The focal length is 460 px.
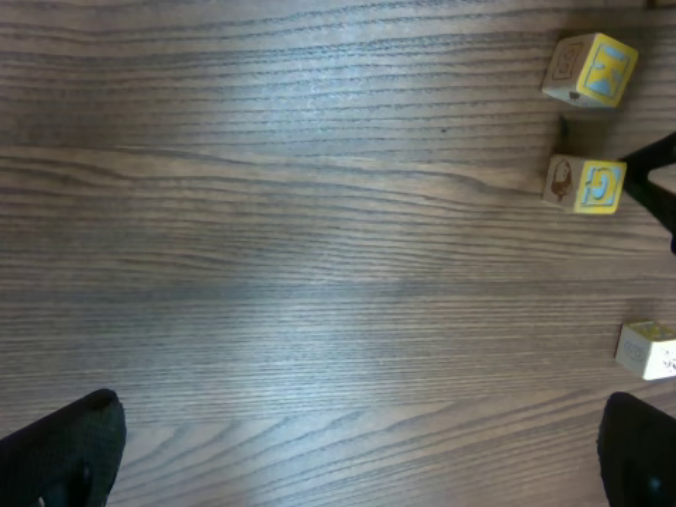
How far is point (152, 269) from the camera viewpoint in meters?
0.245

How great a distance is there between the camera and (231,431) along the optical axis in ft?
0.938

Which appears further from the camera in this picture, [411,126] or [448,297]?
[448,297]

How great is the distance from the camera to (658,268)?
0.323 metres

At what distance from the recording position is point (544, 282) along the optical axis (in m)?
0.304

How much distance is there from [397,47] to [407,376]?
20.2 centimetres

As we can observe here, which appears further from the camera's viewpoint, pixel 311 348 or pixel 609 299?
pixel 609 299

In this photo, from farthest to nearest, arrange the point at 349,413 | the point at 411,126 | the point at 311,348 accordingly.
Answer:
1. the point at 349,413
2. the point at 311,348
3. the point at 411,126

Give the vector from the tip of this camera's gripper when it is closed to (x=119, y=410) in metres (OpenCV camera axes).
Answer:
(-0.048, -0.001, 0.001)

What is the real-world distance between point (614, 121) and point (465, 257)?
12.6 cm

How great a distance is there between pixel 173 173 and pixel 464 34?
0.554 ft

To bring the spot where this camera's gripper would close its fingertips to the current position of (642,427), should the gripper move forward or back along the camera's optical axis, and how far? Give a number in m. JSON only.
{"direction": "back", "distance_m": 0.017}

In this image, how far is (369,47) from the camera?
0.767 feet

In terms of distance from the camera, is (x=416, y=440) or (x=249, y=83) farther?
(x=416, y=440)

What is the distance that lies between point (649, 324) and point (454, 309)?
0.161m

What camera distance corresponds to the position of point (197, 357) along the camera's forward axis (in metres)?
0.266

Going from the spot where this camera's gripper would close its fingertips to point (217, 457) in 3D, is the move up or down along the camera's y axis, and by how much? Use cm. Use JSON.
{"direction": "down", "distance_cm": 9.4}

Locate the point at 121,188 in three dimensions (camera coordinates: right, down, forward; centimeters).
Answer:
(-10.6, -3.2, 22.9)

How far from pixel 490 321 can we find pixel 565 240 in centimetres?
7.3

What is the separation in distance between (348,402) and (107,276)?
0.535ft

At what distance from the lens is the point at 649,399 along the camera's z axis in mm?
365

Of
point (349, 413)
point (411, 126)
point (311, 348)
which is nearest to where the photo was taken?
point (411, 126)

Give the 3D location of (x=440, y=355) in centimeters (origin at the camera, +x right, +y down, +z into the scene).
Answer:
(6.9, 6.8, 30.3)

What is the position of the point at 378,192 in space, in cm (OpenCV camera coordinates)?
(2.3, -3.5, 25.9)

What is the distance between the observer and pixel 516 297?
11.92 inches

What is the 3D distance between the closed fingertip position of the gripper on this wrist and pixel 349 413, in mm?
219

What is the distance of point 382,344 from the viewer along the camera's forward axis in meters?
0.291
